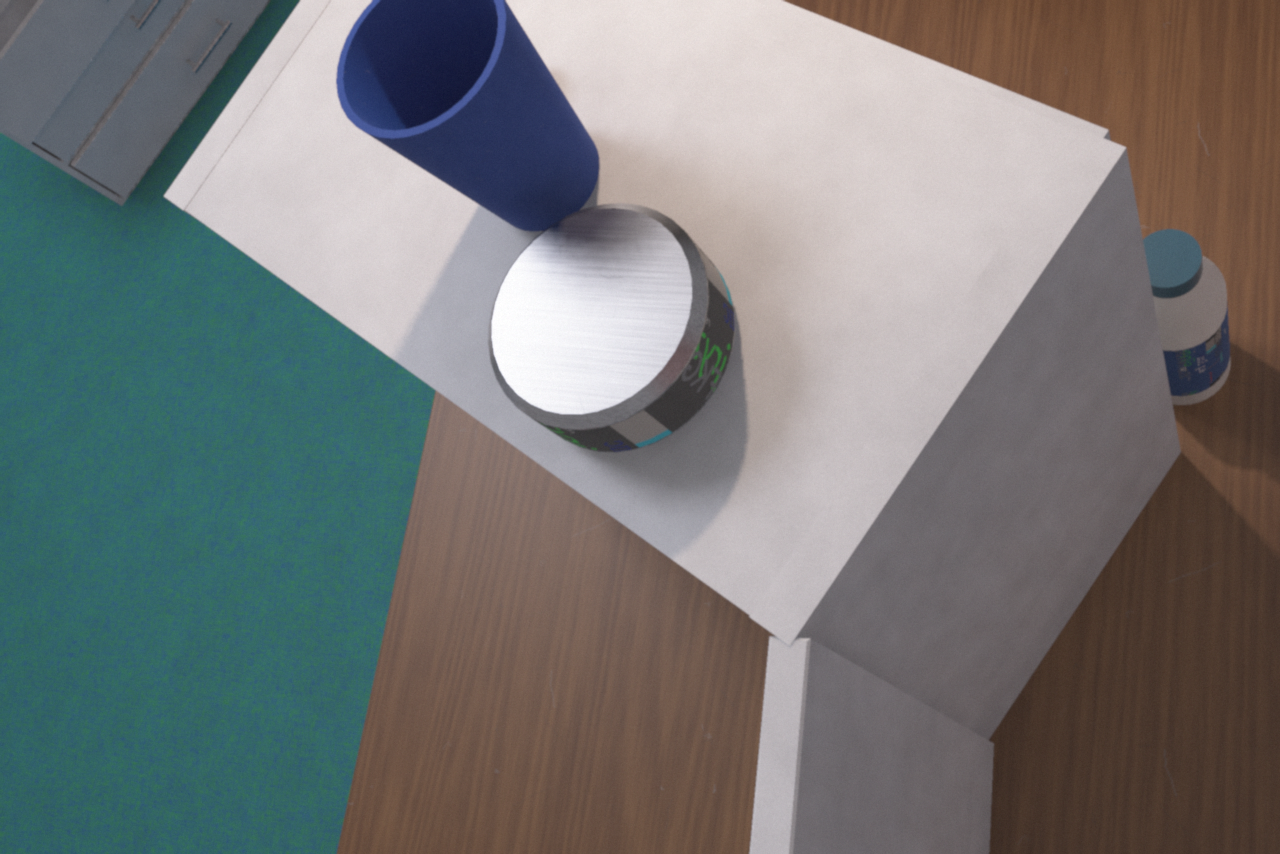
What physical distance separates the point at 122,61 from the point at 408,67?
1.989 metres

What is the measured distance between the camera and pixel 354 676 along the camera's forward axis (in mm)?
1860

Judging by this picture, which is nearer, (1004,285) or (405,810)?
(1004,285)

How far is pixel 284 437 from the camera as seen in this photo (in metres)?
2.054

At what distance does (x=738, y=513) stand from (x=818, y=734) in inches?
3.04

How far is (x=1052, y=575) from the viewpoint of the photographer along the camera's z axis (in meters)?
0.640

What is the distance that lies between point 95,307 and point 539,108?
6.868 feet

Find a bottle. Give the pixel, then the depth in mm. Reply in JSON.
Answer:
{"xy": [1189, 315], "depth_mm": 631}

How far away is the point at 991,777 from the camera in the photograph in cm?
70.3

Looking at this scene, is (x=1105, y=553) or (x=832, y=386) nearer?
(x=832, y=386)

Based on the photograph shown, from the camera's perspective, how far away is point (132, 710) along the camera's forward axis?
6.589ft

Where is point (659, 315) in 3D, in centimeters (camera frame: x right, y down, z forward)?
(0.7, -3.8, 44.0)

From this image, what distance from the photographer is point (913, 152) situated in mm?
460

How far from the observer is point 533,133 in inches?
18.21

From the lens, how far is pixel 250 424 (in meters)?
2.092

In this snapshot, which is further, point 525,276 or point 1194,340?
point 1194,340

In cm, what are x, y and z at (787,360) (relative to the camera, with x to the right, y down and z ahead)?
(5.1, -2.3, 45.5)

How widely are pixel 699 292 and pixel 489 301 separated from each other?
111mm
